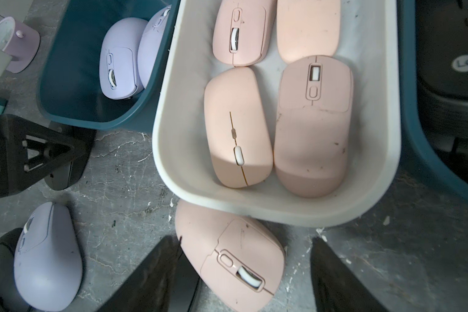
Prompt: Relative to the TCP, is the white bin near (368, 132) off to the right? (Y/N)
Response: Y.

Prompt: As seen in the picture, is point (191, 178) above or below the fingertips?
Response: Above.

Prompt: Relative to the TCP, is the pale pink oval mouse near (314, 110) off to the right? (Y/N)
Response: Y.

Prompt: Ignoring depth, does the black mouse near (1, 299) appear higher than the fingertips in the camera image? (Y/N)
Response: N.

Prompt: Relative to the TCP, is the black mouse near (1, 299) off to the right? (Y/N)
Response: N.

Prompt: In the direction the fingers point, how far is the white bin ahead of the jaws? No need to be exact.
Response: 6 cm.

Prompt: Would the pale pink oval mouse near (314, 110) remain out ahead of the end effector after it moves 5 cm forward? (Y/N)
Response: Y.

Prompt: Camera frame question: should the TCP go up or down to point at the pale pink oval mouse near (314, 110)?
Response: Up.

